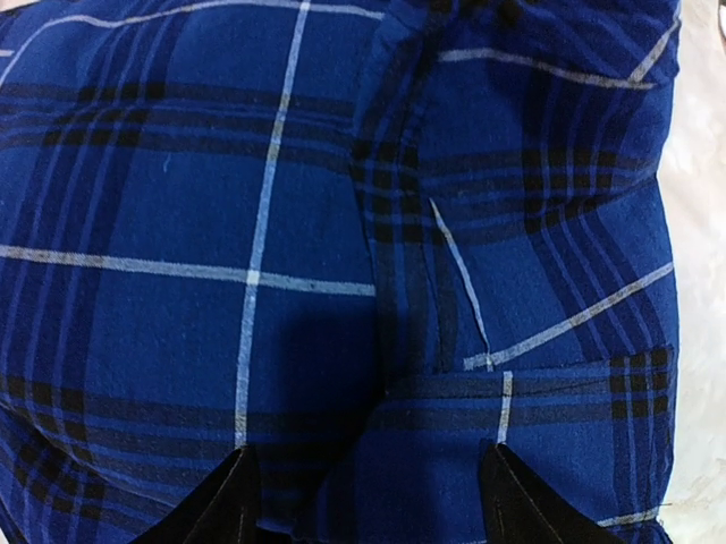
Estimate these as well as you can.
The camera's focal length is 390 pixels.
In the image from the wrist camera, what shift lines the gripper up on the garment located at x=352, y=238? Reply in plain English. Just 0.5 centimeters left and 4.6 centimeters up.
how far do I still have to push forward to be even with the garment
Reply in plain English. 4.9 centimeters along the approach axis.
